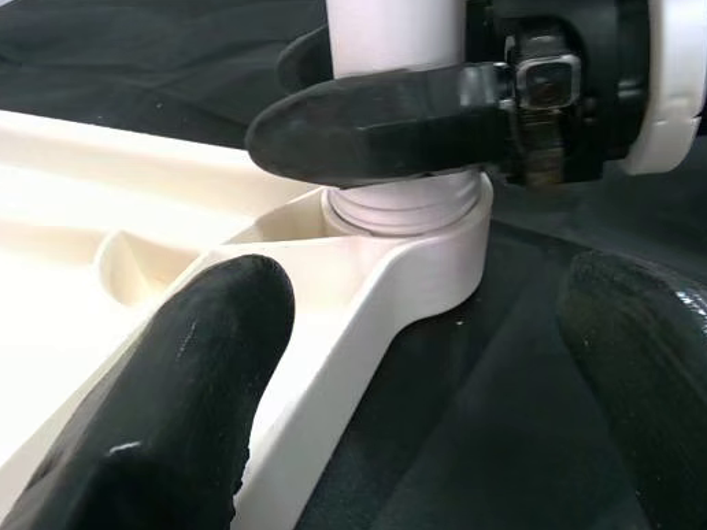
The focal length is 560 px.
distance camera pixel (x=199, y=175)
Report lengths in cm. 20.0 centimetres, roughly.
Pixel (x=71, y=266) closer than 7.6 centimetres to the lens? nope
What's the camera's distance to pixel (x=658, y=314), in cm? Roughly 7.0 centimetres from the viewpoint.
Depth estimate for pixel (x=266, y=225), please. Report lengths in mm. Pixel (x=266, y=225) sits about 161 millimetres away.
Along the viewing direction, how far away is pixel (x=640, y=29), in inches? About 4.4 inches.
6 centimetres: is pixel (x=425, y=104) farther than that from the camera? yep
